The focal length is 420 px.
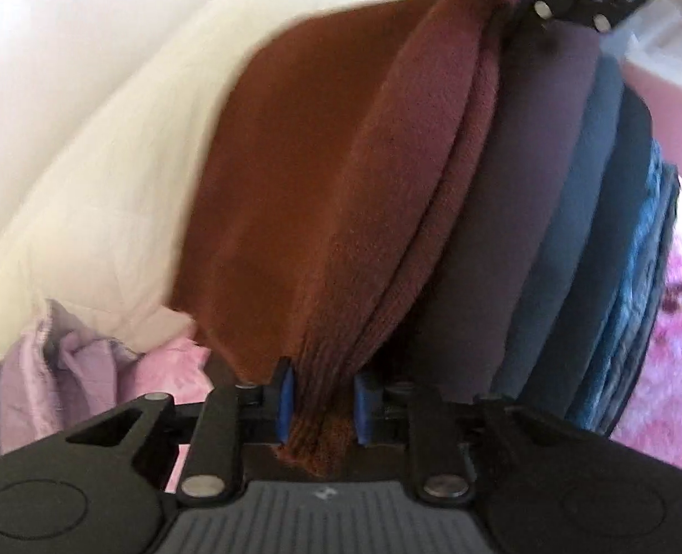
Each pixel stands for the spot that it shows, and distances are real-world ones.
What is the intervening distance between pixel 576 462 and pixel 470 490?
2.2 cm

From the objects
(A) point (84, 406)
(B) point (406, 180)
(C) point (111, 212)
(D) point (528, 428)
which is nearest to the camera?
(D) point (528, 428)

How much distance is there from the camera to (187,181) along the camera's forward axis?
390 mm

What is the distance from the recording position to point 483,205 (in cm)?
13.0

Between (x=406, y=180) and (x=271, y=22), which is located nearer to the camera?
(x=406, y=180)

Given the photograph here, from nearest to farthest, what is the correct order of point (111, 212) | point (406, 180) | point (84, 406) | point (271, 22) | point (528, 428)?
point (528, 428), point (406, 180), point (271, 22), point (111, 212), point (84, 406)

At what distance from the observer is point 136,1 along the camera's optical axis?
394 millimetres

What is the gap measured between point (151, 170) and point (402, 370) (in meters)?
0.358

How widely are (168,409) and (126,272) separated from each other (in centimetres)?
42.8

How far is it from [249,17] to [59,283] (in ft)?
1.320

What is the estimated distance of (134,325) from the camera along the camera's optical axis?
52.1 centimetres

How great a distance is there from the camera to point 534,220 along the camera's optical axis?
129 mm

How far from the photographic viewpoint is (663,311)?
9.44 inches

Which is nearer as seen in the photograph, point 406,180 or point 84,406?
point 406,180

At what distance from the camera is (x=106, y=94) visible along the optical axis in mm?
469

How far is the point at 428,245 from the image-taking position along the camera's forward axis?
12.0 centimetres

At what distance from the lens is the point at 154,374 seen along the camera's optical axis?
54.8 centimetres

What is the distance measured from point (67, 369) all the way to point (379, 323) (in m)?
0.572

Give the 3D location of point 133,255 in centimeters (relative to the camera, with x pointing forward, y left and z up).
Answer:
(44.1, 24.3, 2.5)

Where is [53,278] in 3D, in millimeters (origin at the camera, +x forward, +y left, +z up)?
(452, 378, -4)

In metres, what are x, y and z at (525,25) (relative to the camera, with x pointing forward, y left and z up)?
(0.132, -0.075, 0.100)

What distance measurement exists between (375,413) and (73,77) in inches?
23.43
